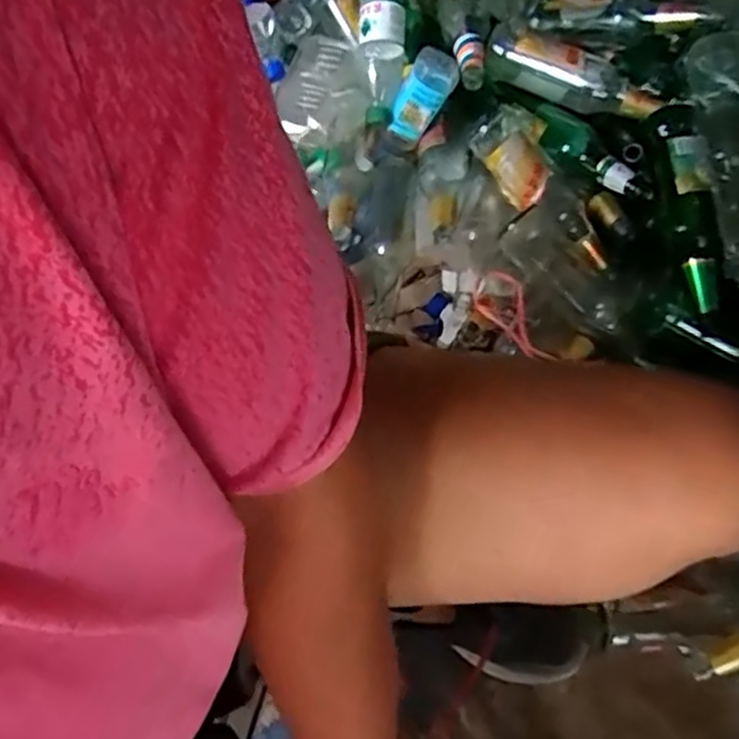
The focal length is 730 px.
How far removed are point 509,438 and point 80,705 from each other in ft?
0.738

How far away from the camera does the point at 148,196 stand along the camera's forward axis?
201 mm

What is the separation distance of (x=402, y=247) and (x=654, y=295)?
32.1cm

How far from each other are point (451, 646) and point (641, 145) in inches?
24.50

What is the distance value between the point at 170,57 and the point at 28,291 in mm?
71

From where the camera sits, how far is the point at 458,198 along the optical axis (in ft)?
3.295

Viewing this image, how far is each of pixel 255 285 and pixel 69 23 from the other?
0.338 ft

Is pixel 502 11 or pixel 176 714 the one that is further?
pixel 502 11

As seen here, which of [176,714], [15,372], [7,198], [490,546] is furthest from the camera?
[490,546]

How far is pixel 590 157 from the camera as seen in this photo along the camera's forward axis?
2.988 feet

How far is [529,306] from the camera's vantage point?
945mm

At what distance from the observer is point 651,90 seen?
3.118 ft

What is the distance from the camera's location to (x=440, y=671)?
2.555 feet

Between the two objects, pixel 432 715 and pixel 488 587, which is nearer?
pixel 488 587

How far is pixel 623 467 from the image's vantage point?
35.1cm

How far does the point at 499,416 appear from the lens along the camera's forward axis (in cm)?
37.7

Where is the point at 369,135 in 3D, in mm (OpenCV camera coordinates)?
(1, -331, 1031)

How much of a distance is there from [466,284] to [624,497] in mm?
604

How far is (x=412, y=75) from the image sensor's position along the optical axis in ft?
3.125

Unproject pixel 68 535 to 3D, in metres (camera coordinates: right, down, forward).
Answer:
(-0.092, 0.051, 0.223)

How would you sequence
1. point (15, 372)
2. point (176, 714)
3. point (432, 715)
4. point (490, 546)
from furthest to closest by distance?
point (432, 715)
point (490, 546)
point (176, 714)
point (15, 372)

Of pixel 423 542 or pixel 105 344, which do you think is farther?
pixel 423 542

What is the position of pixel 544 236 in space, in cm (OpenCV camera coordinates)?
(22.3, -17.0, 92.7)
